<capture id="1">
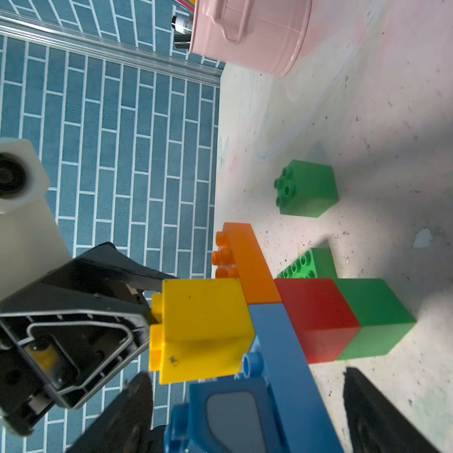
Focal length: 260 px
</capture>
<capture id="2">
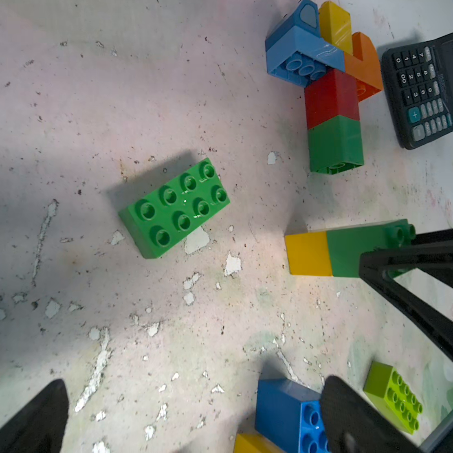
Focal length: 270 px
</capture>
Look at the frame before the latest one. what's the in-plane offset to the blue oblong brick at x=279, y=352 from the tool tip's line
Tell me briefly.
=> Go 0.6 inches right and 0.1 inches up.
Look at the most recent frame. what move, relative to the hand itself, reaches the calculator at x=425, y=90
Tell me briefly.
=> Looks like 11.8 inches right, 3.0 inches up and 12.9 inches forward.
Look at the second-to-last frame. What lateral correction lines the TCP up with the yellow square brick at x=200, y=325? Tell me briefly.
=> 0.7 inches left, approximately.
